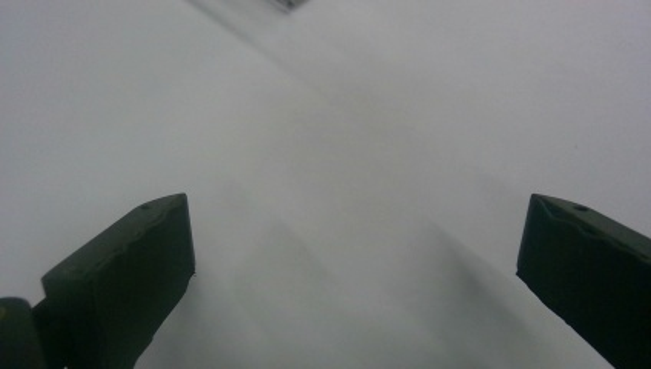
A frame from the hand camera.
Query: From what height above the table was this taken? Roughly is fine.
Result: It's 4 inches up.
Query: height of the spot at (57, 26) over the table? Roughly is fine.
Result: It's 0 inches up.
